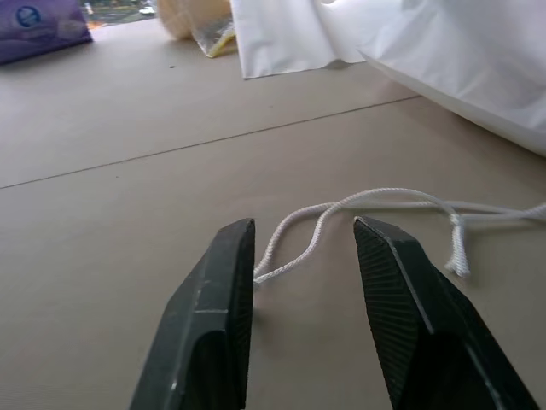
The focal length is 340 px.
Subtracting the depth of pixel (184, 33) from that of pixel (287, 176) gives -20.3 cm.
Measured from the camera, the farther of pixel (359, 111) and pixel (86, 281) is pixel (359, 111).
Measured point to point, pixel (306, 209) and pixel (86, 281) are 10.1 cm apart.
